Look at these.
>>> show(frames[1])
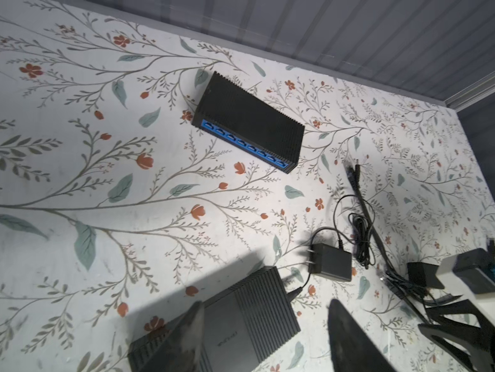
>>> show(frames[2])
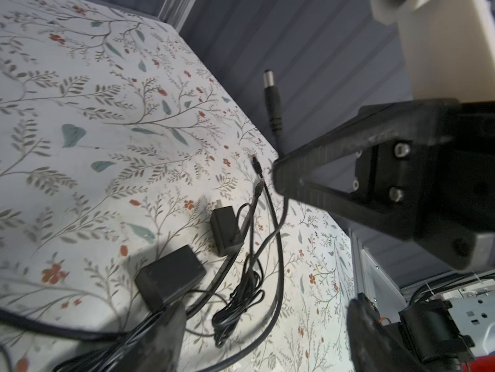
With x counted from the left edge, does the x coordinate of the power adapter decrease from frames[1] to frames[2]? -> yes
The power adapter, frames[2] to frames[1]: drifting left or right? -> right
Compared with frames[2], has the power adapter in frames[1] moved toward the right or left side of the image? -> right
